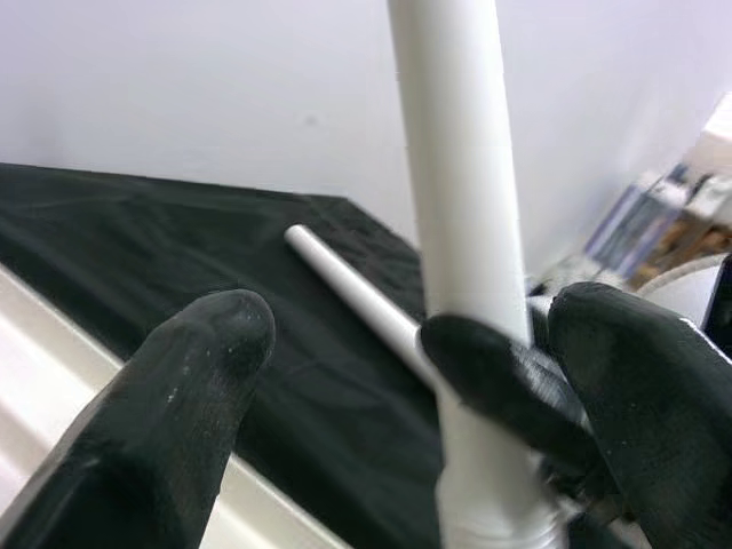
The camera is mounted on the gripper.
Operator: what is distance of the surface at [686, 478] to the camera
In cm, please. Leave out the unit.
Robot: 6.4
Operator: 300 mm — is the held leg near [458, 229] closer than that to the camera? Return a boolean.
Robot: True
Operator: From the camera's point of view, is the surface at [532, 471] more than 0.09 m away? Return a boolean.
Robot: True
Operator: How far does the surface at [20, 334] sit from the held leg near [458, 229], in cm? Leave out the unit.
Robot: 28.3
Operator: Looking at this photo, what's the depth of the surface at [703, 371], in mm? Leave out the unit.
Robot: 64
